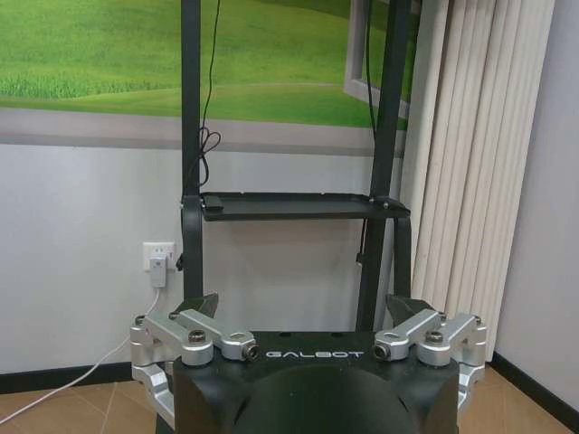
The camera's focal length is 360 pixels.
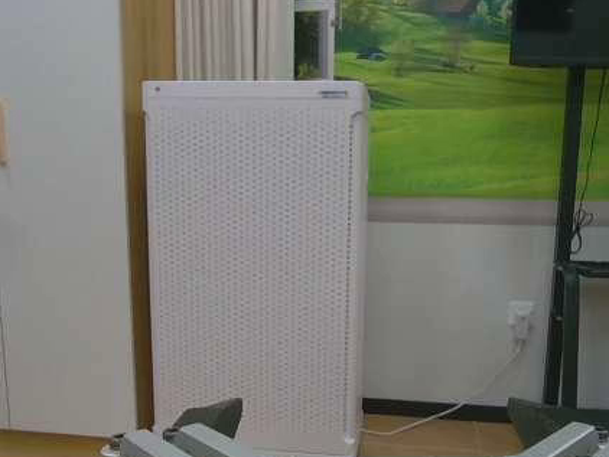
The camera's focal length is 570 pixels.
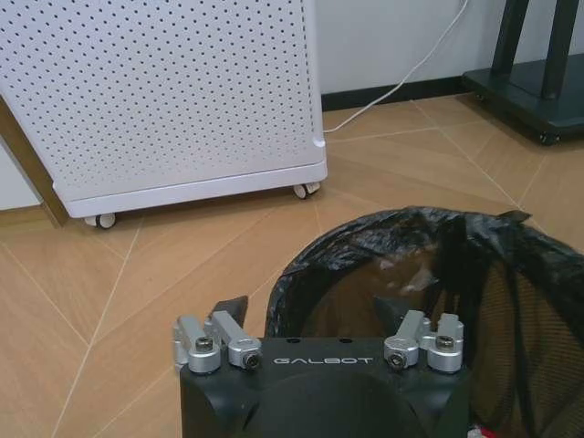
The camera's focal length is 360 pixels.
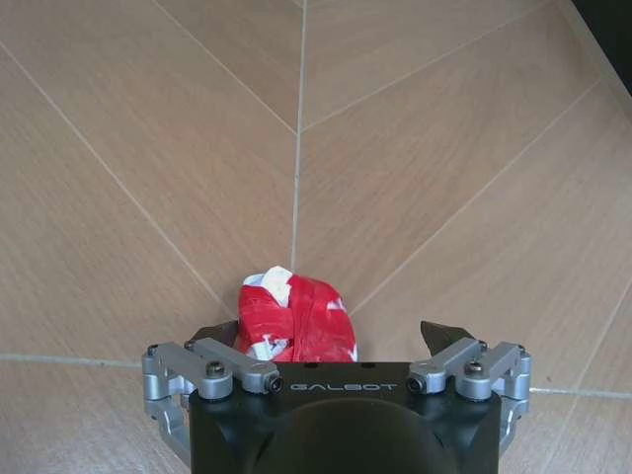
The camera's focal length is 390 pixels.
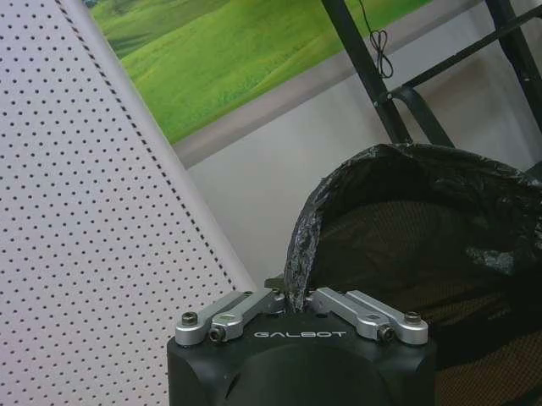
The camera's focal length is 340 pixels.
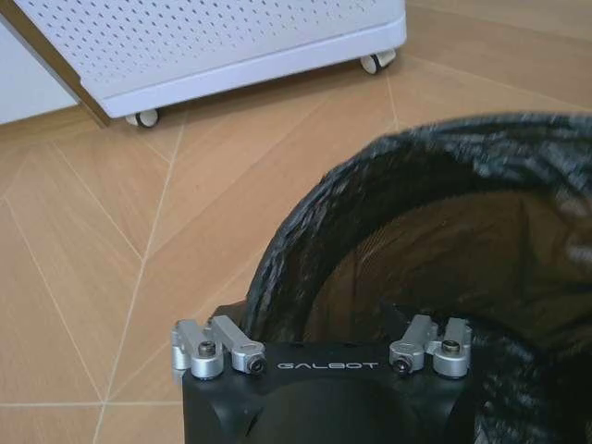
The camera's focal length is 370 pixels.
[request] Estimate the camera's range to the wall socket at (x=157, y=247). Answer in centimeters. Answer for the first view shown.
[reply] 98.7 centimeters
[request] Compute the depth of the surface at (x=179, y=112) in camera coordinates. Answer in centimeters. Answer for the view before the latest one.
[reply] 100.2 centimeters
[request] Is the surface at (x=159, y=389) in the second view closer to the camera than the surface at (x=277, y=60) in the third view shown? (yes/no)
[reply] No
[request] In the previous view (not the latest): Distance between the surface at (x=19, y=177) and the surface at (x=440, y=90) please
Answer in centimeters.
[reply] 122.5 centimeters
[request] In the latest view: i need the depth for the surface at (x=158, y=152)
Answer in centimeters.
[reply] 67.3 centimeters
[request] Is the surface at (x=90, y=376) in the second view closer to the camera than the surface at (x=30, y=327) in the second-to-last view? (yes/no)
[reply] No
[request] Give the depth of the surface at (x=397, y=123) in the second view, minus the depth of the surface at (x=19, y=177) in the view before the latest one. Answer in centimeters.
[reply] 142.9 centimeters
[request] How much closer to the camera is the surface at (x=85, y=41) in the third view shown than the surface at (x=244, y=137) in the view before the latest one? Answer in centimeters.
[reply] 47.7 centimeters
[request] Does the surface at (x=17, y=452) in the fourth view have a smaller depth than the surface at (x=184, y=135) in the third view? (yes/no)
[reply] Yes
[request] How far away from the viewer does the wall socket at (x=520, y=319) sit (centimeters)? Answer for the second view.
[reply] 182.4 centimeters
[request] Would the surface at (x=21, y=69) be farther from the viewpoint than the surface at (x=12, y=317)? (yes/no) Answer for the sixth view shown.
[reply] Yes
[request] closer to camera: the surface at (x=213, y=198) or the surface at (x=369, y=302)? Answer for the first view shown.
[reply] The surface at (x=213, y=198)
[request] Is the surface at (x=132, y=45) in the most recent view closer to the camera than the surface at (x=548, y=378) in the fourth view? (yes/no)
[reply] No
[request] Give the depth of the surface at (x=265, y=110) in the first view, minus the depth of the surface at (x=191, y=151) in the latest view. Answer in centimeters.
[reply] 32.8 centimeters
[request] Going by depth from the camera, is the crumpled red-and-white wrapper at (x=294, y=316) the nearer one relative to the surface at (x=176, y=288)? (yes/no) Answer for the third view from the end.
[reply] Yes
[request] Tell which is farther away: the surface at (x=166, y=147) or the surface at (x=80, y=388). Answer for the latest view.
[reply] The surface at (x=166, y=147)
